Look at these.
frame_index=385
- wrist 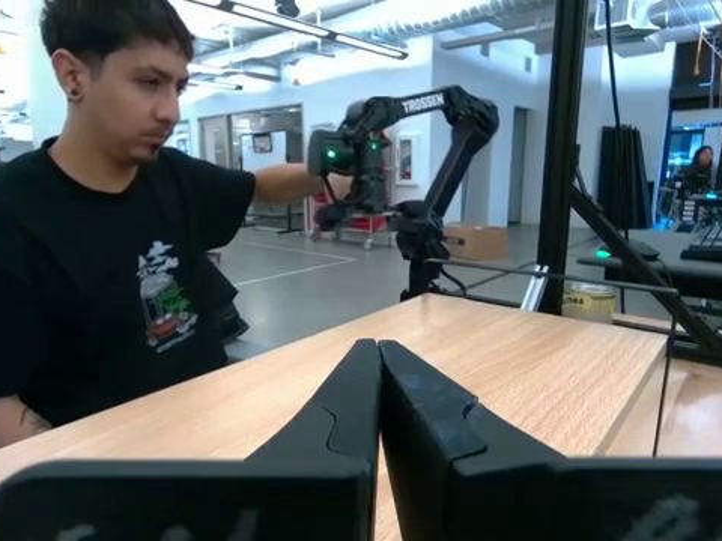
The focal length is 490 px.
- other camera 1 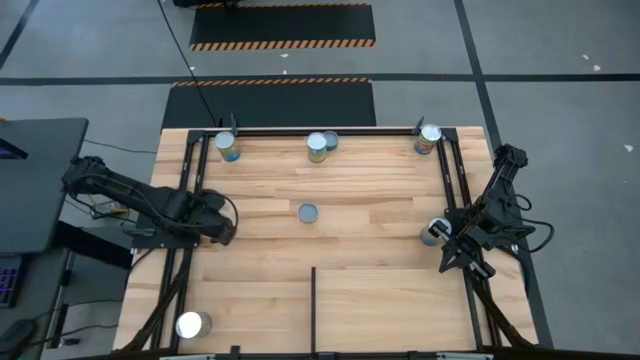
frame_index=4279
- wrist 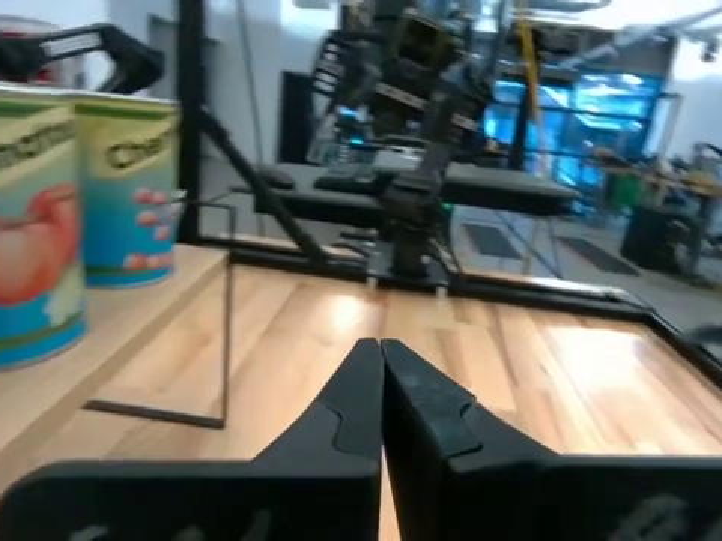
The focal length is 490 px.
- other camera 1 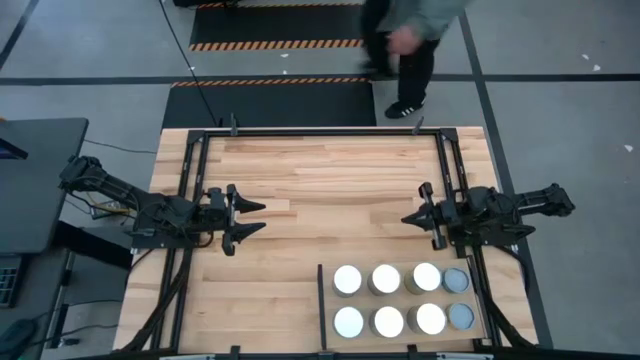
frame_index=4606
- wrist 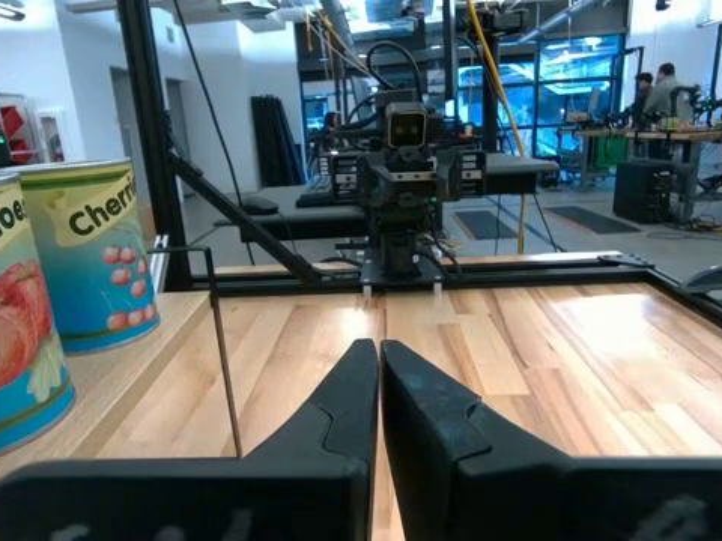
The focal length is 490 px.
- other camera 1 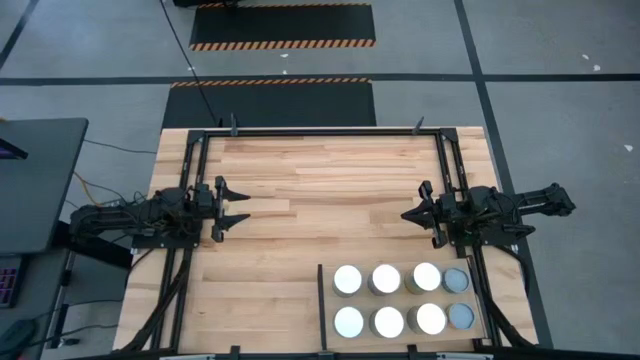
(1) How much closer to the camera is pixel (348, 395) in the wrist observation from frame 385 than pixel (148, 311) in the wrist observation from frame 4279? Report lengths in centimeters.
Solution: 16.3 centimetres
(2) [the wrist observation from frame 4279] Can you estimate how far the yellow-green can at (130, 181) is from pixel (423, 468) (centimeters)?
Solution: 22.7 centimetres
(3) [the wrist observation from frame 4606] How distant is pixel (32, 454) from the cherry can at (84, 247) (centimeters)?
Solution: 10.6 centimetres
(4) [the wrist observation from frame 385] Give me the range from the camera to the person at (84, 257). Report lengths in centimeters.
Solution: 55.5 centimetres
